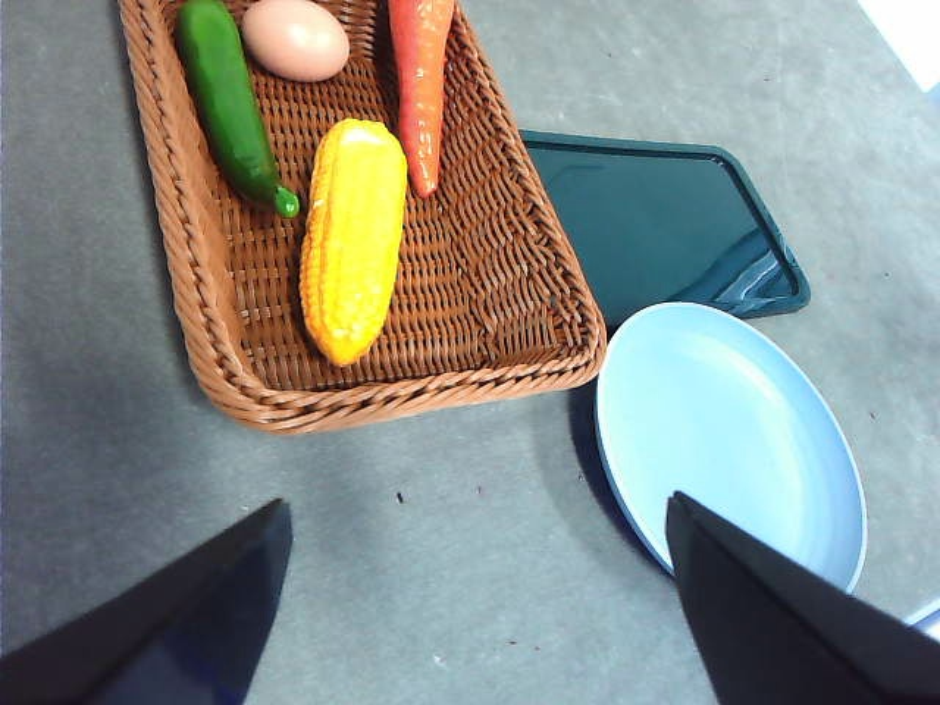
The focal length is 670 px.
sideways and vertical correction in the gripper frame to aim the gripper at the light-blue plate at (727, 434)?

Right 16.0 cm, down 13.1 cm

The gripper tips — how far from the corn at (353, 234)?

21.2 cm

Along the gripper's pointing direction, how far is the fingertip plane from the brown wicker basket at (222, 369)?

12.1 cm

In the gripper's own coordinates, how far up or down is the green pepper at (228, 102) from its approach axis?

Up 7.1 cm

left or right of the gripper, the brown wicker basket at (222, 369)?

Left

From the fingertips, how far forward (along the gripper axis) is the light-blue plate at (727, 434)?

28.6 cm

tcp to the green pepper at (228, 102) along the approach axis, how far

25.2 cm

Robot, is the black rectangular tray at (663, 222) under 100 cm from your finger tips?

Yes

